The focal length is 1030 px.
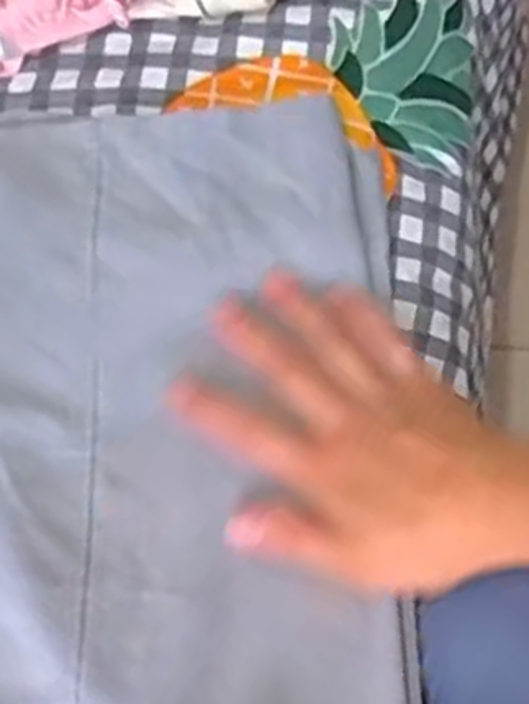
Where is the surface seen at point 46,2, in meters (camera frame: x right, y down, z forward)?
(-0.104, -0.169, 0.535)

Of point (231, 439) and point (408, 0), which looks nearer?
point (231, 439)

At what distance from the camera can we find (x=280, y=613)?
42.9 cm

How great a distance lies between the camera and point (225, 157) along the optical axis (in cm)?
50.2

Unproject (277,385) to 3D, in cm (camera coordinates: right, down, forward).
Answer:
(0.6, 1.5, 46.0)

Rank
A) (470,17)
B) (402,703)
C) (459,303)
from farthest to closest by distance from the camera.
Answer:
(470,17)
(459,303)
(402,703)

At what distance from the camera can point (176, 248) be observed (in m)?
0.488

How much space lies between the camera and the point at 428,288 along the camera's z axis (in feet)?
1.631

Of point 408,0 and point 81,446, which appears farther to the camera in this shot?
point 408,0

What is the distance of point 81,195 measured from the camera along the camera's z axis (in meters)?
0.501

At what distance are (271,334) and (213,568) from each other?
0.357 ft

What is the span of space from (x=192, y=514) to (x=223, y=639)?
56 mm

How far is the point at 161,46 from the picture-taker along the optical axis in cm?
54.5

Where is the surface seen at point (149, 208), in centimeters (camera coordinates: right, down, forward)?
(-5.2, -6.5, 49.6)

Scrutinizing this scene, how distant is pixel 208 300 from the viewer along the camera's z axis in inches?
18.98

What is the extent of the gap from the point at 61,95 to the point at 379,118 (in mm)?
157

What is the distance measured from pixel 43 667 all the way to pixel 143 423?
0.113 m

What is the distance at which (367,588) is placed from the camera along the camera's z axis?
1.409 ft

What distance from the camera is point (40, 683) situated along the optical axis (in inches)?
16.20

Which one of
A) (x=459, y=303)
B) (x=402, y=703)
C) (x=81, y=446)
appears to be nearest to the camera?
(x=402, y=703)

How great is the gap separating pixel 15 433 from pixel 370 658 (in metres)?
0.183

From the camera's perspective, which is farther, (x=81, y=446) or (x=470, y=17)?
(x=470, y=17)

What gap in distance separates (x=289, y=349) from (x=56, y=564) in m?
0.136
